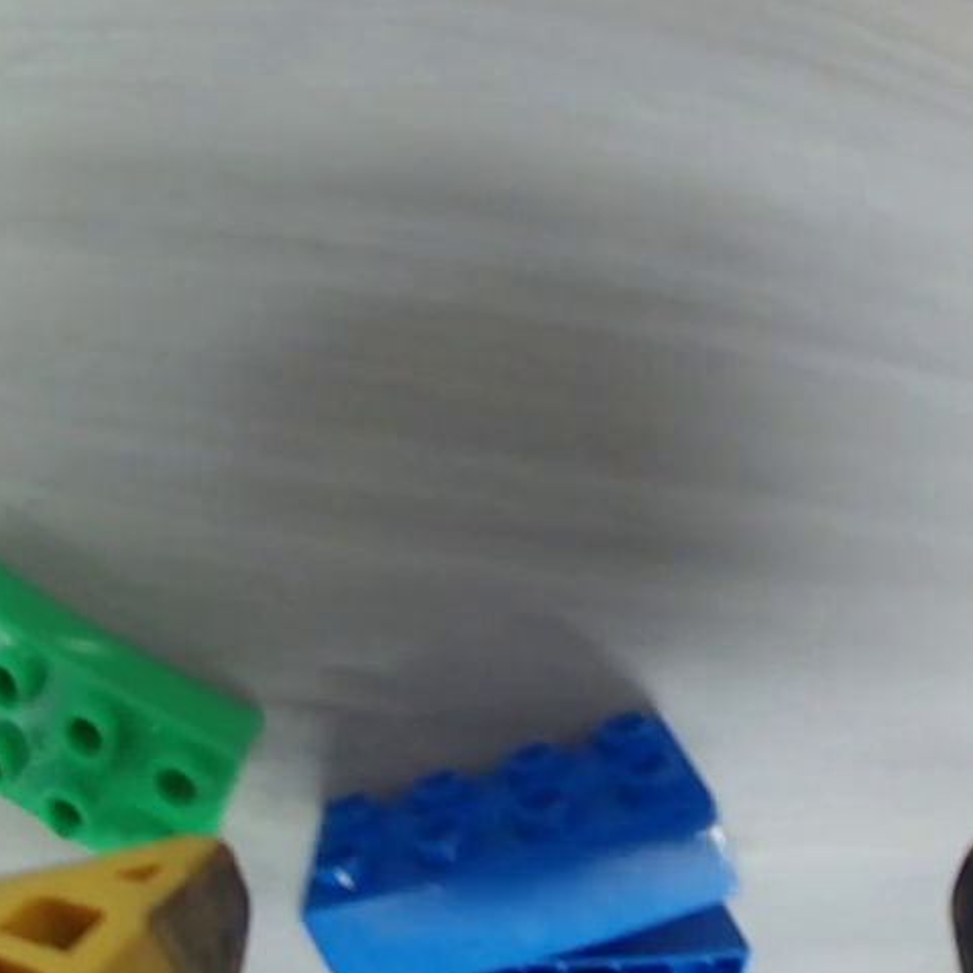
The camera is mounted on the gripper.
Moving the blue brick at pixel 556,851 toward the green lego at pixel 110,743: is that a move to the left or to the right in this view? Left
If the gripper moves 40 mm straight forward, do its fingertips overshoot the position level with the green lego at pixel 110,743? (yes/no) Yes
